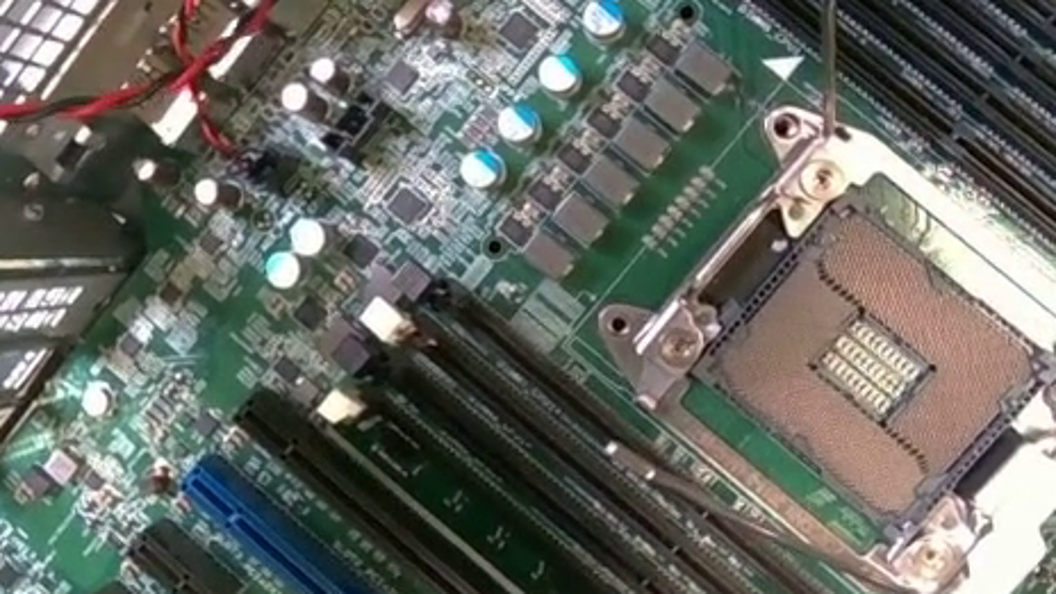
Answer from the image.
In this image, is the bare processor socket narrower than 3.7cm? Yes or no?
=> no
